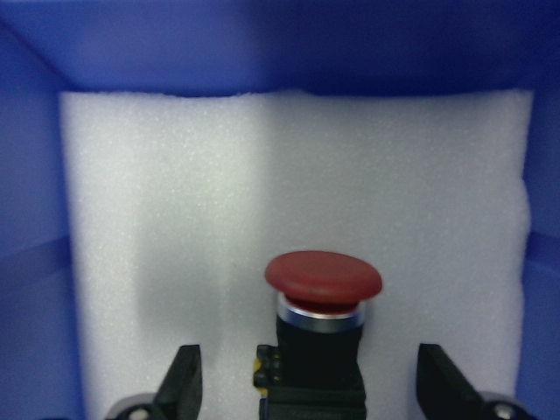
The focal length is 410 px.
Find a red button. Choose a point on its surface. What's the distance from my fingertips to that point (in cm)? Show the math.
Where the fingertips would meet: at (313, 357), depth ≈ 16.0 cm
Red button: at (322, 278), depth ≈ 12.5 cm
Ahead = object depth - fingertip depth = 12.5 - 16.0 = -3.5 cm
Right of the fingertips ≈ 0.0 cm
Down from the fingertips ≈ -3.7 cm
Straight-line distance = sqrt(ahead^2 + right^2 + down^2) = sqrt((-3.5)^2 + 0.0^2 + (-3.7)^2) = 5.1 cm
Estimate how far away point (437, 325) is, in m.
0.157
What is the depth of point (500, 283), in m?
0.155
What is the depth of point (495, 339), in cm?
15.8
